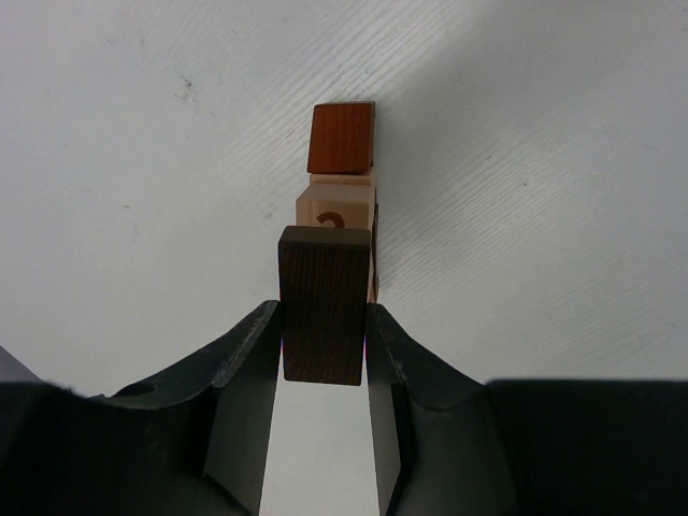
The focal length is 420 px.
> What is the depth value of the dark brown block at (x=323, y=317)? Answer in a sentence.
Measured from the camera, the dark brown block at (x=323, y=317) is 14.8 centimeters away.
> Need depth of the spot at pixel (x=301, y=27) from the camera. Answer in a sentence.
In camera coordinates, the spot at pixel (x=301, y=27) has a depth of 22.7 centimeters.
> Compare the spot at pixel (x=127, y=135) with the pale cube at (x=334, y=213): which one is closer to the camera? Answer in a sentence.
Of the spot at pixel (x=127, y=135) and the pale cube at (x=334, y=213), the shallower in depth is the pale cube at (x=334, y=213).
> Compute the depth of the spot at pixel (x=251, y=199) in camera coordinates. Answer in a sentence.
From where the picture was taken, the spot at pixel (x=251, y=199) is about 27.1 centimeters away.
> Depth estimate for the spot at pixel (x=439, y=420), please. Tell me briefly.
The depth of the spot at pixel (x=439, y=420) is 4.7 centimeters.
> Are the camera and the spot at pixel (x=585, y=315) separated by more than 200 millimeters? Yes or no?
yes
